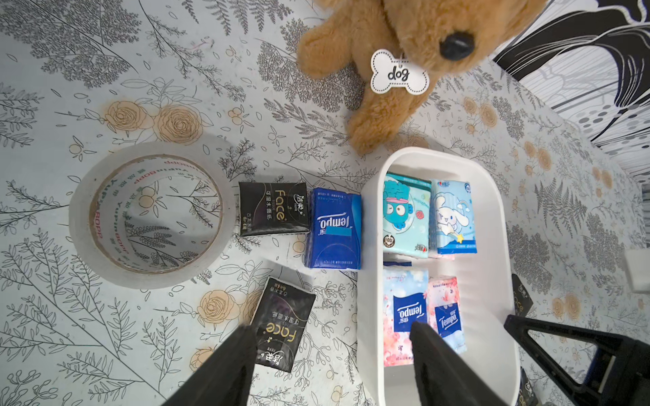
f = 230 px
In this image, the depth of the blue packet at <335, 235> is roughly 22.2 cm.
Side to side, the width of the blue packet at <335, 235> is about 5.2 cm.
